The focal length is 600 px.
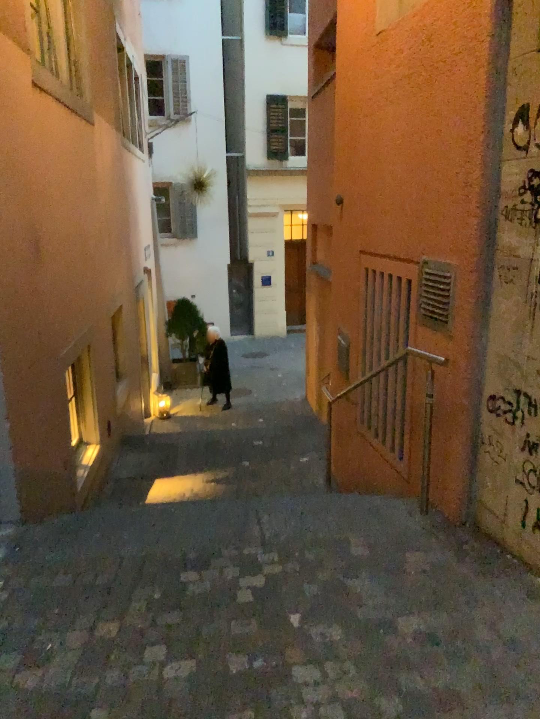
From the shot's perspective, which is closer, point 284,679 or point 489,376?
point 284,679

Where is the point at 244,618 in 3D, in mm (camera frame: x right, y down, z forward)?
(-93, 1022, 2297)

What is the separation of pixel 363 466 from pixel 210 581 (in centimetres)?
207

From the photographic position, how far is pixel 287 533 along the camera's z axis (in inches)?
118

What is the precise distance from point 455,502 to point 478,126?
6.00 ft

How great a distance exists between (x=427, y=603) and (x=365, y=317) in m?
2.22

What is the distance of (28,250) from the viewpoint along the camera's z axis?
3.37 meters

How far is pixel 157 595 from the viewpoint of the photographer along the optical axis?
97.6 inches

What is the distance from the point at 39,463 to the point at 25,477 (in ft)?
0.42

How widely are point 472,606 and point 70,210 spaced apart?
3713 millimetres

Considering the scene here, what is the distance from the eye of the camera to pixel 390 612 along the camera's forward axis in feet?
7.56

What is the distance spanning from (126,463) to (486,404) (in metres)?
2.86

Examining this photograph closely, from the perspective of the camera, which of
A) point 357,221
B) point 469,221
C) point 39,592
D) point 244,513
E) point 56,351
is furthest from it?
point 357,221

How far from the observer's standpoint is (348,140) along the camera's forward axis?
14.5ft

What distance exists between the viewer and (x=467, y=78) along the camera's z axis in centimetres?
269

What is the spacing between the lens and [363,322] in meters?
4.25

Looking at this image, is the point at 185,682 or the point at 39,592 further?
the point at 39,592

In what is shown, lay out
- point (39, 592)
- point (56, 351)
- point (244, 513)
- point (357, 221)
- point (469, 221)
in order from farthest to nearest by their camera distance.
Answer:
point (357, 221) → point (56, 351) → point (244, 513) → point (469, 221) → point (39, 592)

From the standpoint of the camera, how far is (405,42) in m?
3.29

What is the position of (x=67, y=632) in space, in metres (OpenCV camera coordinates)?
(-0.76, 1.05, 2.25)

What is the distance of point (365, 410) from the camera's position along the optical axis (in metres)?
4.30

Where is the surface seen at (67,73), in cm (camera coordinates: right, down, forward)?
(-156, -216, 464)

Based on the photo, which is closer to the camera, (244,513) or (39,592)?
(39,592)
